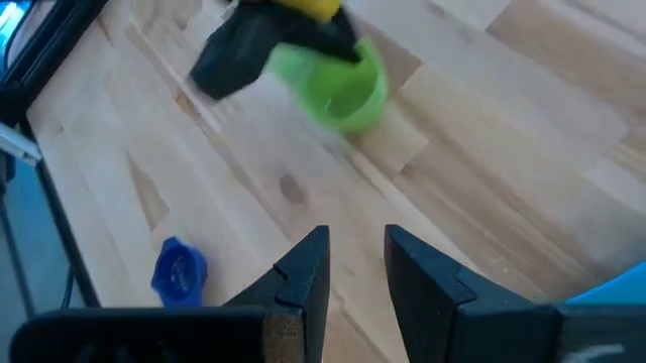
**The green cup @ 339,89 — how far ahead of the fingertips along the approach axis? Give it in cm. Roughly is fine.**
19

